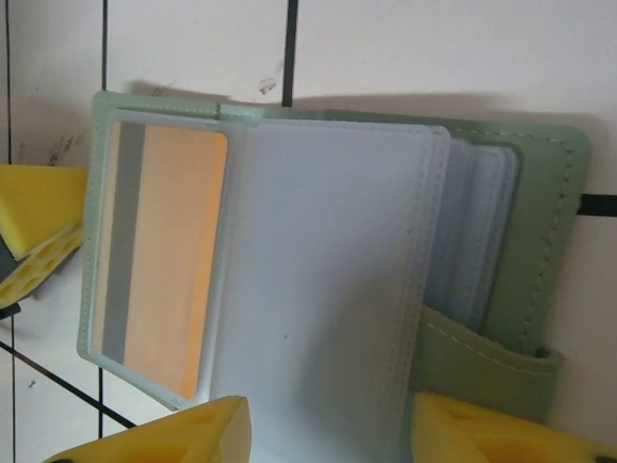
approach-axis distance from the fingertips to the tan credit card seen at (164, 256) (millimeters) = 54
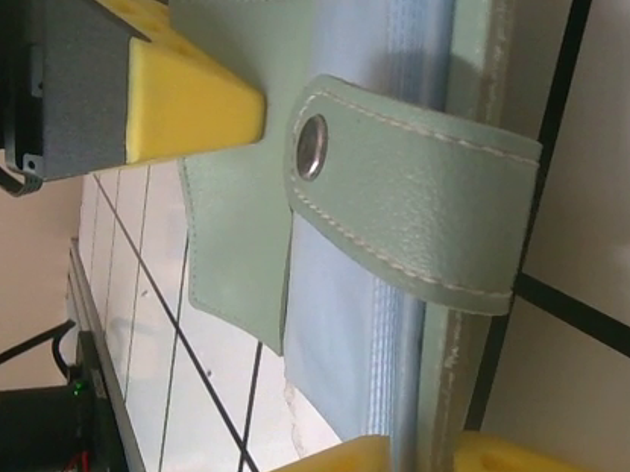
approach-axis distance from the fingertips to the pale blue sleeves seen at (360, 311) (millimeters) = 22
